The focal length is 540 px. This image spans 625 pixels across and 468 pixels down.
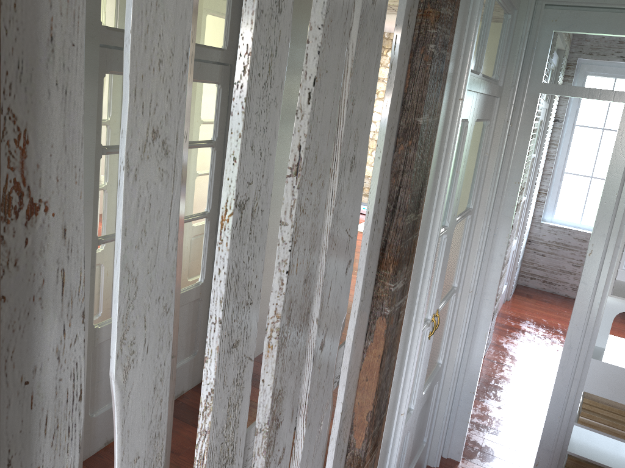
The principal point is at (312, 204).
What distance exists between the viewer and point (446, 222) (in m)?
2.21

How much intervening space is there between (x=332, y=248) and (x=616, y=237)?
2060 mm

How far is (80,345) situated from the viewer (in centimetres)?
56

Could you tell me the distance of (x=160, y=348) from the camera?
0.69 metres

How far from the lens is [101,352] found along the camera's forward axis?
275cm

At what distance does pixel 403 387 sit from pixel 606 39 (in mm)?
1932

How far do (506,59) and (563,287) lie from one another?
4.54 meters

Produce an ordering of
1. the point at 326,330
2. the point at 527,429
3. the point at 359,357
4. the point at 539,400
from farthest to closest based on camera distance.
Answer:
the point at 539,400 > the point at 527,429 > the point at 359,357 > the point at 326,330

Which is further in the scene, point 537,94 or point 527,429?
point 527,429

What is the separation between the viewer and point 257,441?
3.39 ft

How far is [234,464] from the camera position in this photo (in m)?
0.94

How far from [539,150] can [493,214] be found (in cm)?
309

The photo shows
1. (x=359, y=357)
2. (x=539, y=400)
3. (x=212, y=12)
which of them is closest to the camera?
(x=359, y=357)

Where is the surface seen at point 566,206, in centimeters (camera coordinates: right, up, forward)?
(296, -3, 629)

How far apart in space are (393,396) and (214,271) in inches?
46.5

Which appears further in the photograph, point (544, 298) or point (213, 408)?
point (544, 298)

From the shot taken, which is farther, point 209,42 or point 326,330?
point 209,42

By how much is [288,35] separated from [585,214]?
20.6 feet

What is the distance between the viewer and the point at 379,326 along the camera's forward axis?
1498 millimetres

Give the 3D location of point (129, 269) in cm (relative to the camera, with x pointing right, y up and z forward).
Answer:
(-21, -7, 61)

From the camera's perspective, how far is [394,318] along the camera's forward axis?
1549mm

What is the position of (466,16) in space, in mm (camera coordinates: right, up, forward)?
(437, 533, 1539)

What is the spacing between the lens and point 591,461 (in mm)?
2829
